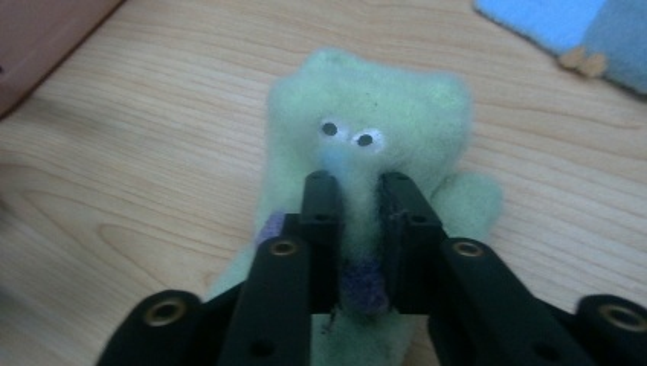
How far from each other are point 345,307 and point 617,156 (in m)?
0.140

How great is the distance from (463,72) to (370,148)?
11.3 cm

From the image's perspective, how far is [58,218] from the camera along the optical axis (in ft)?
0.504

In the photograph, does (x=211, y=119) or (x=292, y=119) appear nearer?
(x=292, y=119)

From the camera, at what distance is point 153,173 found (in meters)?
0.160

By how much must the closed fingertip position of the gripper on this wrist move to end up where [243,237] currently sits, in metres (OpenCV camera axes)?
(-0.042, 0.017, 0.028)

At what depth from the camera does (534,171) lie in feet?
0.462

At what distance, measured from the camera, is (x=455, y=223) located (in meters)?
0.096

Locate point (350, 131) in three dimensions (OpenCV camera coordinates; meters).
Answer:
(0.007, -0.014, 0.089)

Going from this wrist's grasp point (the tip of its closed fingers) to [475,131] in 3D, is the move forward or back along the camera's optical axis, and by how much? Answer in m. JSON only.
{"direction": "forward", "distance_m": 0.040}

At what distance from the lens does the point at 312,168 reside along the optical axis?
0.093 meters

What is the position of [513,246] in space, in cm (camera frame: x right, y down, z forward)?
(7.4, 2.5, 12.8)

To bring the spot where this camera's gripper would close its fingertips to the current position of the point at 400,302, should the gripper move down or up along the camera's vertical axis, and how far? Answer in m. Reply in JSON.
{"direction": "down", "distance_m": 0.019}

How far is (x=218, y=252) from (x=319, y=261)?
0.273 ft

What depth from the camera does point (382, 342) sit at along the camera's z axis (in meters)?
0.078

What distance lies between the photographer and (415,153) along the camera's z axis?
8.6cm

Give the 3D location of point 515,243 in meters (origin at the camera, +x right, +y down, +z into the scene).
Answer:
(0.075, 0.024, 0.128)

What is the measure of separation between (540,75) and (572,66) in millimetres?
13

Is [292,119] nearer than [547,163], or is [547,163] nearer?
[292,119]

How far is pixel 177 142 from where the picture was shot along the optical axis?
16.7 cm

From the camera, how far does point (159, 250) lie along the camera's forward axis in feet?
0.463

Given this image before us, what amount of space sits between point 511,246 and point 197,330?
4.72 inches

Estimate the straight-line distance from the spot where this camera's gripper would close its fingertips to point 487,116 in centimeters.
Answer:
8.9

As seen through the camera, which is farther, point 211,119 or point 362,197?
point 211,119
